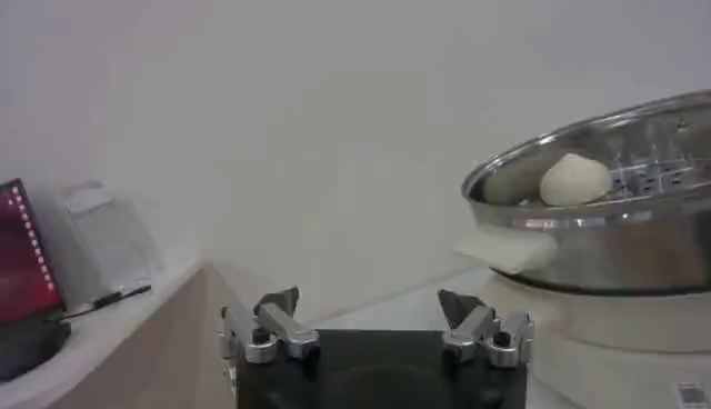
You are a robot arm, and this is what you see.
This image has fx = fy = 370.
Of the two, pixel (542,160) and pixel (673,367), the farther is pixel (542,160).
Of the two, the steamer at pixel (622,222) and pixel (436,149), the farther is pixel (436,149).
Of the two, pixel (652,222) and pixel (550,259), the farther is pixel (550,259).
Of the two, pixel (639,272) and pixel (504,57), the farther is pixel (504,57).
